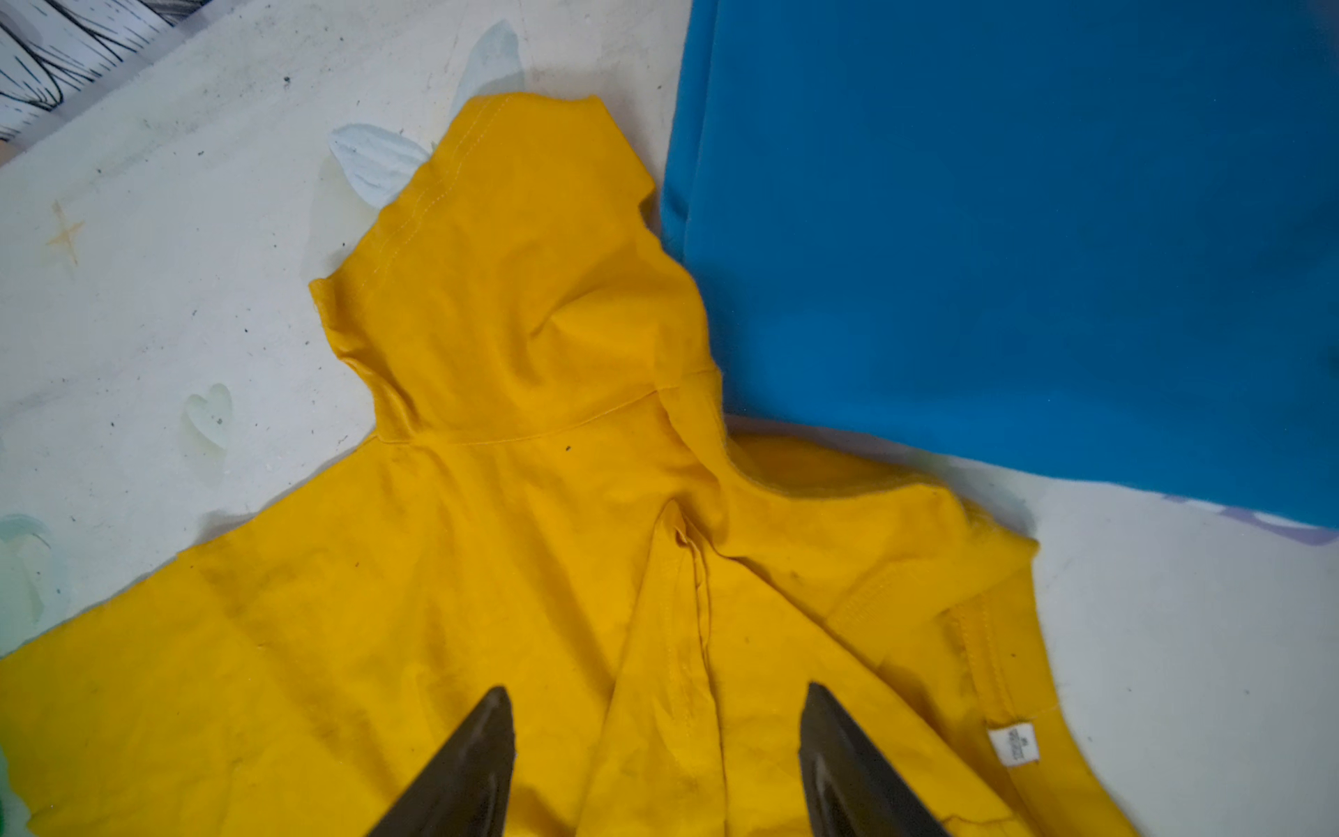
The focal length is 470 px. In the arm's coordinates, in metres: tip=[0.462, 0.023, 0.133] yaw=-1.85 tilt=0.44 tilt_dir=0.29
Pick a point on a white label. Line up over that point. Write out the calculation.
White label: at (1015, 739)
Where the gripper would land: (713, 543)
Gap right in the picture: about 0.120 m
Gap up in the picture: about -0.069 m
Picture right, in the arm's axes = (cos(yaw), sin(yaw)) = (cos(-1.85), sin(-1.85)) = (-0.276, -0.961)
Picture up, in the arm's axes = (-sin(yaw), cos(yaw)) = (0.961, -0.276)
Move = gap right * picture right + gap up * picture up = 0.120 * (-0.276, -0.961) + (-0.069) * (0.961, -0.276) = (-0.099, -0.096) m
New position = tip + move = (0.462, 0.023) + (-0.099, -0.096) = (0.363, -0.073) m
Length of the move = sqrt((-0.099)^2 + (-0.096)^2) = 0.138 m
Lined up already (within 0.02 m)? 0.138 >= 0.02, so no
